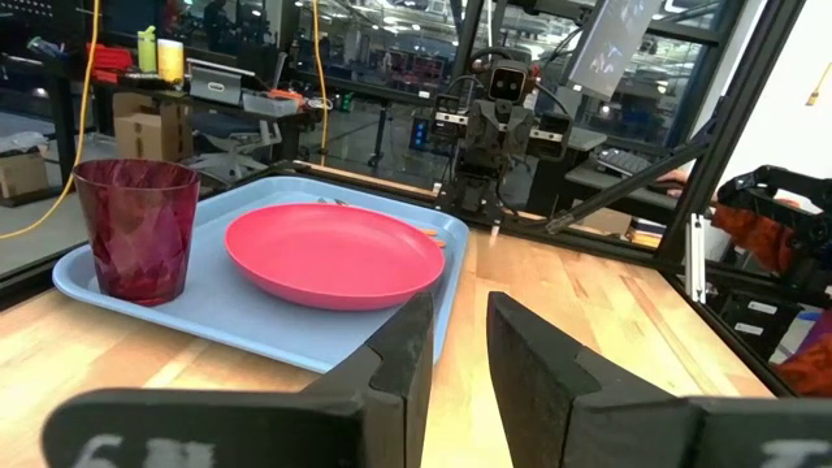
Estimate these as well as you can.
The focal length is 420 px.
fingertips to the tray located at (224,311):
197 millimeters to the left, 146 millimeters down, 253 millimeters forward.
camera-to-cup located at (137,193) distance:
331 millimeters.
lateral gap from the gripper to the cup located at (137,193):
235 millimeters to the left.
